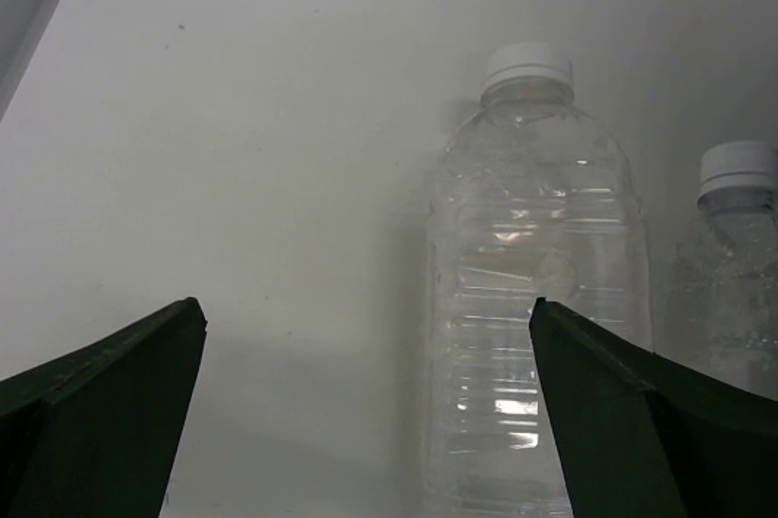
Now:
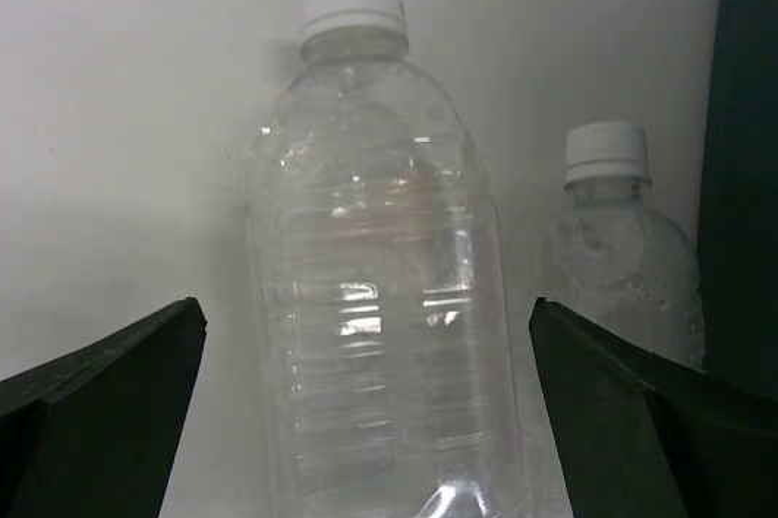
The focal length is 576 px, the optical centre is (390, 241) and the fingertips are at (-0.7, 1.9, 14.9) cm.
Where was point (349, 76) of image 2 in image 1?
[522, 113]
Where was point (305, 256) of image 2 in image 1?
[475, 252]
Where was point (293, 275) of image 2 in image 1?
[463, 267]
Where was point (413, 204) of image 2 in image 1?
[573, 213]
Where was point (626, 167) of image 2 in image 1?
[758, 179]
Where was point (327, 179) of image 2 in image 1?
[499, 189]
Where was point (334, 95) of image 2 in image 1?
[510, 125]
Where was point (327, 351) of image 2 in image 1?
[485, 332]
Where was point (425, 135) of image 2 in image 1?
[587, 158]
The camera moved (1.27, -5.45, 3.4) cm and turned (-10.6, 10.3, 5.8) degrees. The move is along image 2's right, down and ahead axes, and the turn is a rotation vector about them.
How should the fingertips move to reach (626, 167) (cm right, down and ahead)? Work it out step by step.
Same point in image 1: (758, 179)
Lens distortion: small
Without the rotation = (758, 179) rotated by (10.6, -10.3, -5.8) degrees = (625, 48)
Disparity in y = 48 - 167 = -119 px
Pixels from centre = 48 - 241 = -193 px
Depth = (focal length * move down - pixels from centre * move ahead) / disparity = (576 * (-5.45) - (-193) * 3.4) / (-119) = (-3139.2 - (-656.2)) / (-119) = -2483 / (-119) = 20.9 cm
Right of the camera = (x - centre x) * depth / focal length = (626 - 390) * 20.9 / 576 = 8.6 cm
Down from the camera = (y - centre y) * depth / focal length = (167 - 241) * 20.9 / 576 = -2.7 cm
From the fingertips = (right, down, depth) - fingertips = (8.6, -2.7, 20.9) - (-0.7, 1.9, 14.9) = (9.3, -4.6, 6.0) cm
Between the fingers? no
